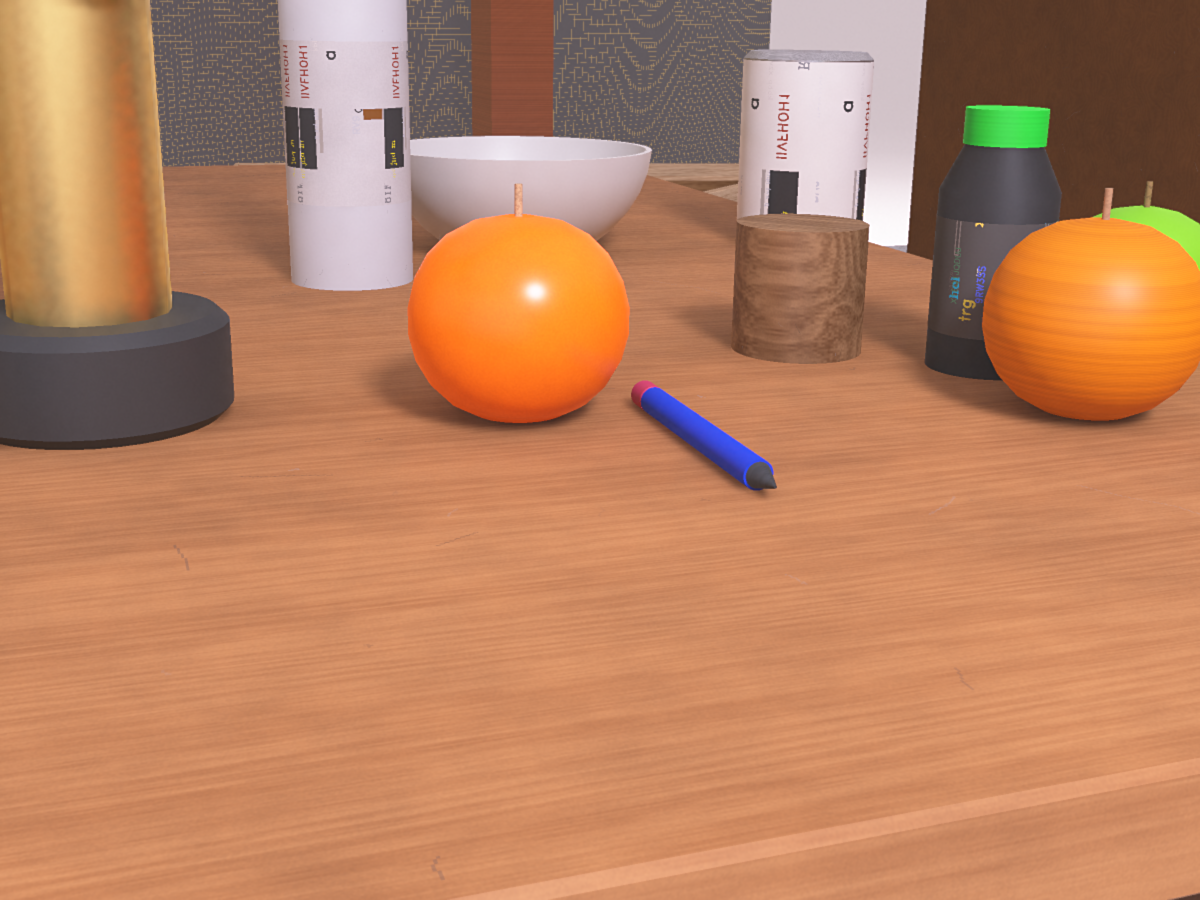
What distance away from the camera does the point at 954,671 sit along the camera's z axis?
295 mm

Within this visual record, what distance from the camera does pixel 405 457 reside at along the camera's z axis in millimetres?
430

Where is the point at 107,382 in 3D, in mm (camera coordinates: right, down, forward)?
(-147, -20, 425)

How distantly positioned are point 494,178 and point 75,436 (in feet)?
1.12

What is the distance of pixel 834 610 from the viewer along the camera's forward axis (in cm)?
32.4

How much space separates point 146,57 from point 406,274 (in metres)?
0.27

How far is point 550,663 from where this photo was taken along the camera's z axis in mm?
295

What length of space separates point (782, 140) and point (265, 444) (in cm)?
44.4

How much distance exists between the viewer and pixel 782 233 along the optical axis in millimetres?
540

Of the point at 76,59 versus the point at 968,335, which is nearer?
the point at 76,59

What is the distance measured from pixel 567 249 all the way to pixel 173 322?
12.5 cm

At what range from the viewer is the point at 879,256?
0.80 metres

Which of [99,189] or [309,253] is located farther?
[309,253]

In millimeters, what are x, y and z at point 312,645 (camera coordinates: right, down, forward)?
(-61, 41, 302)

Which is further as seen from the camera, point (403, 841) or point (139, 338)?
point (139, 338)

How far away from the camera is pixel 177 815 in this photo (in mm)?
238

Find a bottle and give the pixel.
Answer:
[984, 227]

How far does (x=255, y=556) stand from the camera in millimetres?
350

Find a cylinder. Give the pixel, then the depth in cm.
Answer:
(799, 287), 54.4 cm
